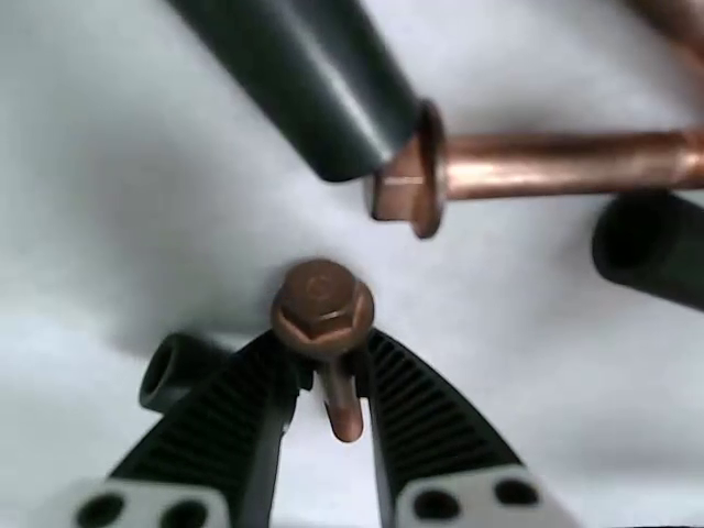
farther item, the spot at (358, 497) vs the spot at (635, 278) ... the spot at (358, 497)
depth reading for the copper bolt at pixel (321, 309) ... 9.8 centimeters
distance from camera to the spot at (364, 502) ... 21.7 centimeters
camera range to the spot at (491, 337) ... 12.0 centimeters
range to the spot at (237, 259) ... 9.7 centimeters
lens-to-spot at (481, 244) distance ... 9.6 centimeters
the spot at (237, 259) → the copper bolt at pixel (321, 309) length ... 1.9 centimeters
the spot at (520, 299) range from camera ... 10.8 centimeters
